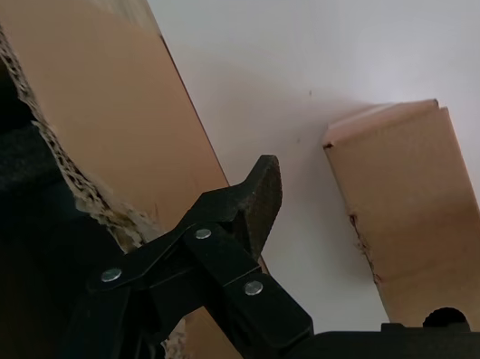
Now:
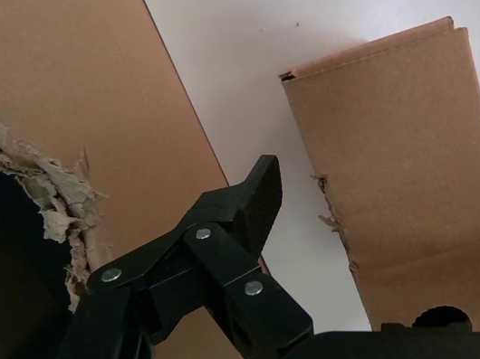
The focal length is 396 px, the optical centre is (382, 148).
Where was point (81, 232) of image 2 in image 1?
hidden
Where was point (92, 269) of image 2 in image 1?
hidden
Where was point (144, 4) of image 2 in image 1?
[182, 82]
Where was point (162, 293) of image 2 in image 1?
on the gripper
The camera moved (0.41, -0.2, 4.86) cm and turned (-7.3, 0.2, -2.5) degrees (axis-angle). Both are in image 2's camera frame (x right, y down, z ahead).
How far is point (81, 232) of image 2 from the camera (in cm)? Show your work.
Match in image 1: hidden, so can't triangulate
Depth by eye ~ 15.9 cm
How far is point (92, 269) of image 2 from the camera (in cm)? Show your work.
Match in image 1: hidden, so can't triangulate
Depth by eye ~ 15.9 cm
